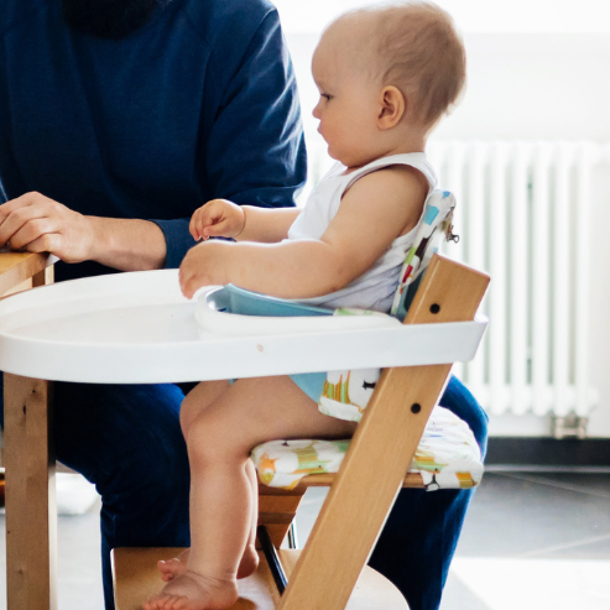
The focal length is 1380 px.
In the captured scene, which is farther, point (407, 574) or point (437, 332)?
point (407, 574)

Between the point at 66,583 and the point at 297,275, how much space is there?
1.53m

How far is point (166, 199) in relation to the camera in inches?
78.6

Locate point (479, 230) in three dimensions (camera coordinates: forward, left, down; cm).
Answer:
(357, -44, -19)

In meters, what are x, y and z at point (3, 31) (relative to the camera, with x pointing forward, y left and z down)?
(1.97, 0.44, -0.40)

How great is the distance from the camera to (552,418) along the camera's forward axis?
374cm

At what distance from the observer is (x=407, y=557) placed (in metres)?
1.86

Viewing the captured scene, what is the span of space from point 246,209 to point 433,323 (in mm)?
489

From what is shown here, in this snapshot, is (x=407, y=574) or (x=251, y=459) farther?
(x=407, y=574)

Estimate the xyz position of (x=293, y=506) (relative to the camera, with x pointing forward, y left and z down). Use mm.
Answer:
(1664, 14, 240)

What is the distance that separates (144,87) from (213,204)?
0.42 meters

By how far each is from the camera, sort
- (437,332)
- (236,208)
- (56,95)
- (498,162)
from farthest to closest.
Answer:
(498,162)
(56,95)
(236,208)
(437,332)

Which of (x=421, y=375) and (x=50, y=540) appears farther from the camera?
(x=50, y=540)

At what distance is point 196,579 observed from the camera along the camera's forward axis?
145 centimetres

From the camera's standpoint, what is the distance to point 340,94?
4.92 ft

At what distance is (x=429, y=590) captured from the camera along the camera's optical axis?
1.87 meters

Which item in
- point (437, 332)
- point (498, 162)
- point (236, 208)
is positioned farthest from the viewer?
point (498, 162)

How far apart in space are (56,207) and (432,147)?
1979 mm

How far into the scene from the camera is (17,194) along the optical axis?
2014mm

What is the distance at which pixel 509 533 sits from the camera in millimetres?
3152

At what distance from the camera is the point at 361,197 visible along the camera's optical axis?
1.45 metres

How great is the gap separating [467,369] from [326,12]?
1.00m

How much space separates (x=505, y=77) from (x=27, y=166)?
1.96 metres
